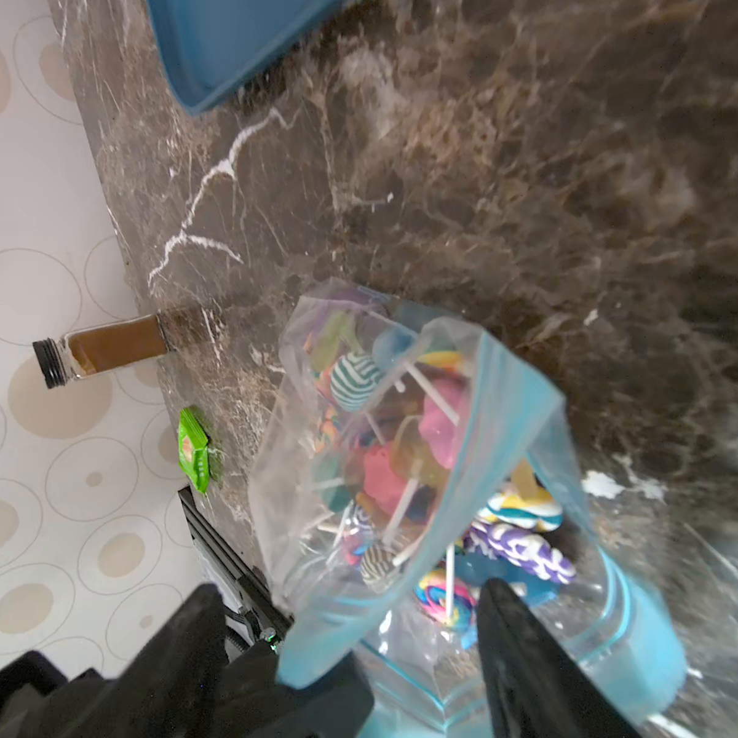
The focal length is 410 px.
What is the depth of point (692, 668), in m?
0.108
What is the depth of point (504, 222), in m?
0.113
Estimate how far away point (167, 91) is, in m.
0.254
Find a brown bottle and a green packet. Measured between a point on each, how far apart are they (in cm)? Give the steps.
Brown bottle: at (88, 352), depth ≈ 38.0 cm
Green packet: at (190, 436), depth ≈ 41.1 cm
Gap in the image plane ≈ 11.3 cm
Depth gap = 41.1 - 38.0 = 3.1 cm
Distance = sqrt(gap in the image plane^2 + depth gap^2) = sqrt(11.3^2 + 3.1^2) = 11.7 cm
